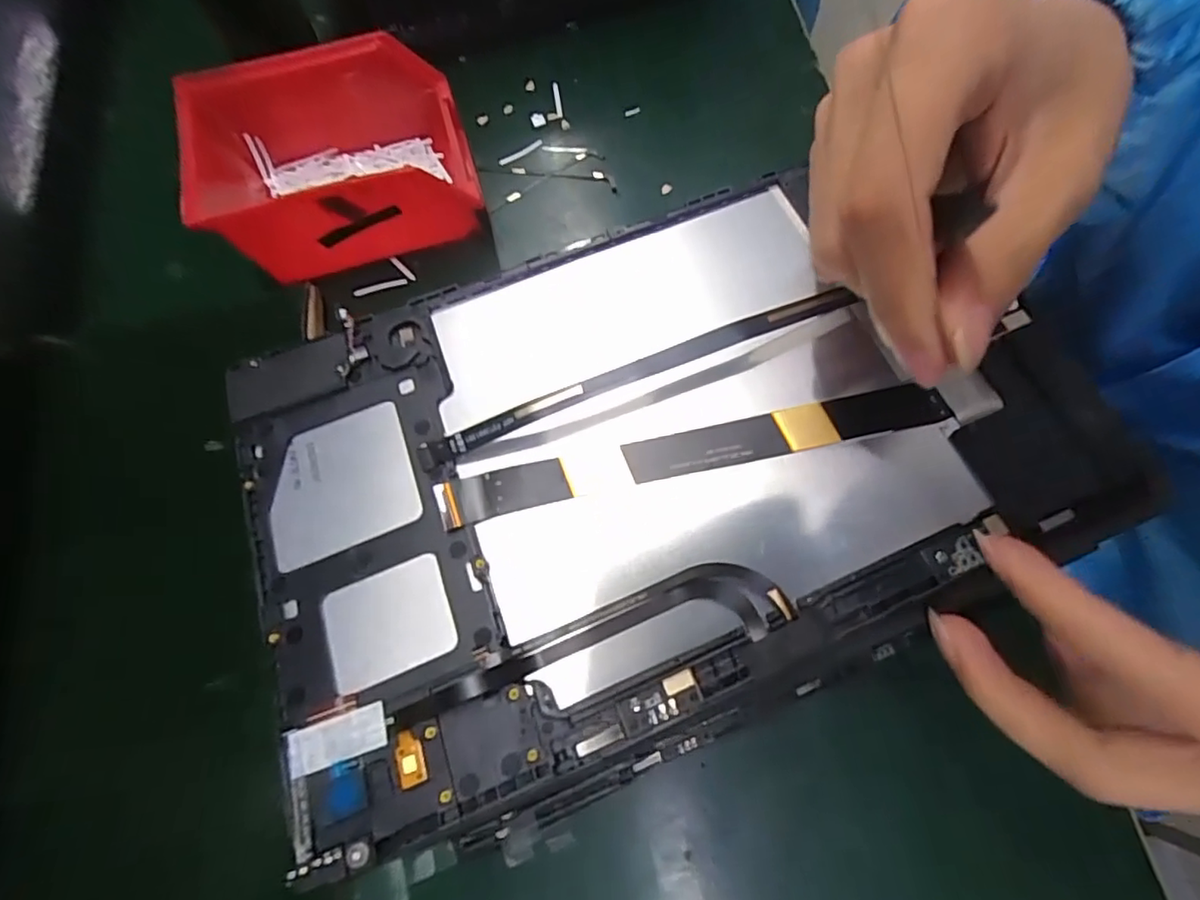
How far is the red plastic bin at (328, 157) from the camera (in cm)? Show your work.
Opposite edges: (180, 194), (464, 128)
True span ≈ 17.2 cm
Span in pixels = √((464 − 180)² + (194 − 128)²) = 292 px
Focal length ≈ 600 px
Depth = focal length × true span ÷ span in pixels = 600 × 17.2 ÷ 292 = 35.3 cm
